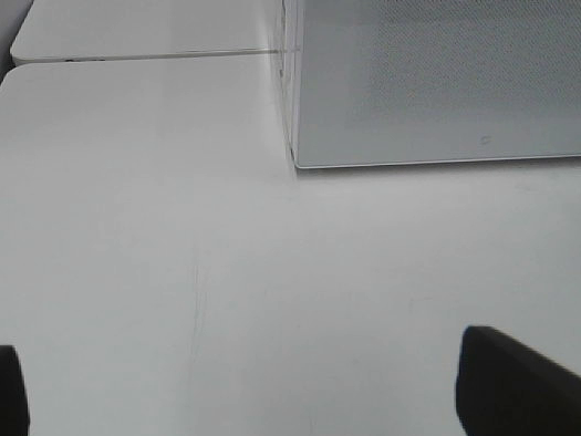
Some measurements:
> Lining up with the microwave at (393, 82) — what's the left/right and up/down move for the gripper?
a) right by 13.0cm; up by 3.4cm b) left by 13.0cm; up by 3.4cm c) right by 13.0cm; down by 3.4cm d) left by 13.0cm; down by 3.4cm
a
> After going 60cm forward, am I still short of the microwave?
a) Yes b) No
b
